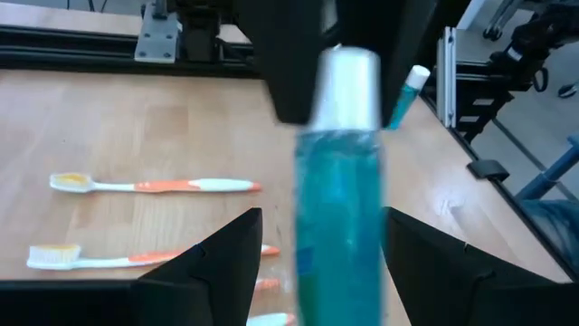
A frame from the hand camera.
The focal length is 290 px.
I need to move sideways to line up with the blue bottle located at 419,73, and the move is 6 inches to the right.
